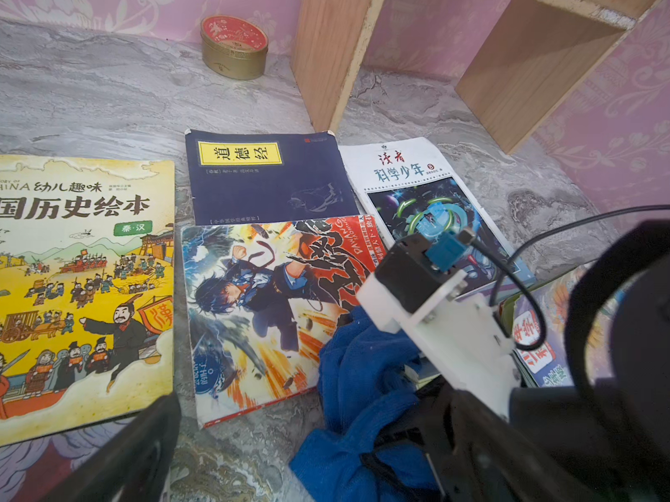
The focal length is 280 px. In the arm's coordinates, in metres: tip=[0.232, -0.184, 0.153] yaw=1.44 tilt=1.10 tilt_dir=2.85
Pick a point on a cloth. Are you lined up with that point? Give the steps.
Cloth: pixel (365, 391)
Going straight down, the gripper lands at: (259, 432)
Gap right in the image: about 0.062 m
Gap up in the image: about 0.020 m
Image right, in the arm's axes = (cos(yaw), sin(yaw)) = (cos(1.44), sin(1.44)) = (0.130, 0.991)
Image up, in the arm's axes = (-sin(yaw), cos(yaw)) = (-0.991, 0.130)
Move = gap right * image right + gap up * image up = 0.062 * (0.130, 0.991) + 0.020 * (-0.991, 0.130) = (-0.012, 0.064) m
New position = tip + move = (0.232, -0.184) + (-0.012, 0.064) = (0.220, -0.120) m
Length of the move = sqrt((-0.012)^2 + 0.064^2) = 0.065 m
Lined up (within 0.02 m)? 0.065 >= 0.02, so no
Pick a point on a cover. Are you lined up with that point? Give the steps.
Cover: pixel (47, 237)
Going straight down, the gripper lands at: (259, 432)
Gap right in the image: about -0.190 m
Gap up in the image: about 0.126 m
Image right, in the arm's axes = (cos(yaw), sin(yaw)) = (cos(1.44), sin(1.44)) = (0.130, 0.991)
Image up, in the arm's axes = (-sin(yaw), cos(yaw)) = (-0.991, 0.130)
Move = gap right * image right + gap up * image up = -0.190 * (0.130, 0.991) + 0.126 * (-0.991, 0.130) = (-0.150, -0.172) m
New position = tip + move = (0.232, -0.184) + (-0.150, -0.172) = (0.082, -0.356) m
Length of the move = sqrt((-0.150)^2 + (-0.172)^2) = 0.228 m
Lined up (within 0.02 m)? 0.228 >= 0.02, so no
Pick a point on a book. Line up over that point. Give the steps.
Book: pixel (275, 279)
Going straight down, the gripper lands at: (259, 432)
Gap right in the image: about 0.000 m
Gap up in the image: about 0.111 m
Image right, in the arm's axes = (cos(yaw), sin(yaw)) = (cos(1.44), sin(1.44)) = (0.130, 0.991)
Image up, in the arm's axes = (-sin(yaw), cos(yaw)) = (-0.991, 0.130)
Move = gap right * image right + gap up * image up = 0.000 * (0.130, 0.991) + 0.111 * (-0.991, 0.130) = (-0.110, 0.014) m
New position = tip + move = (0.232, -0.184) + (-0.110, 0.014) = (0.122, -0.170) m
Length of the move = sqrt((-0.110)^2 + 0.014^2) = 0.111 m
Lined up before moving (within 0.02 m)? 0.111 >= 0.02, so no
